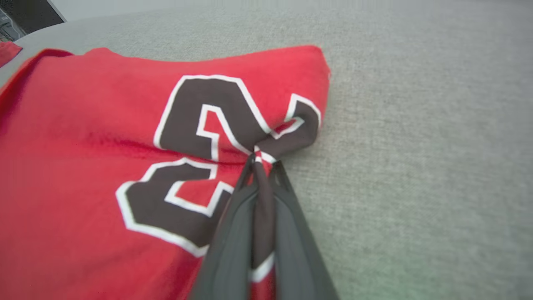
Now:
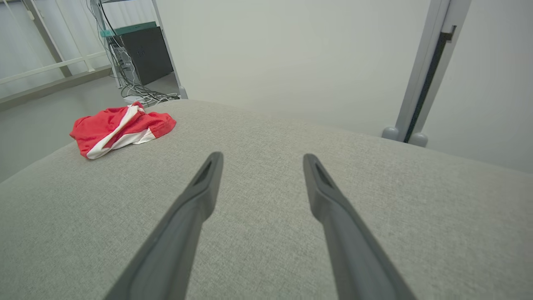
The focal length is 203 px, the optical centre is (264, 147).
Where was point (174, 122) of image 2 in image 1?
[16, 48]
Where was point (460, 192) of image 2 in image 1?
[358, 21]
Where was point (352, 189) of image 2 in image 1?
[220, 49]
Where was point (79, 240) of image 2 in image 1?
out of view
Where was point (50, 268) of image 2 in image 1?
out of view
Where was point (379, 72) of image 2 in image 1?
out of view
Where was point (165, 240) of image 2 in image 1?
on the gripper
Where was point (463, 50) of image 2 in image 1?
out of view
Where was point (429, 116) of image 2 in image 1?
out of view
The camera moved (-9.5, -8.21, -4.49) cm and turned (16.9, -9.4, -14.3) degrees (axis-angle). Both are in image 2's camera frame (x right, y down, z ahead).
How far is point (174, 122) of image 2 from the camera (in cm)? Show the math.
Match in image 1: (16, 48)
Lens distortion: too large to triangulate
Depth by eye ≈ 42.0 cm
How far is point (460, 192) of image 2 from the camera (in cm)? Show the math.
Match in image 1: (358, 21)
Lens distortion: too large to triangulate
Depth by eye ≈ 22.1 cm
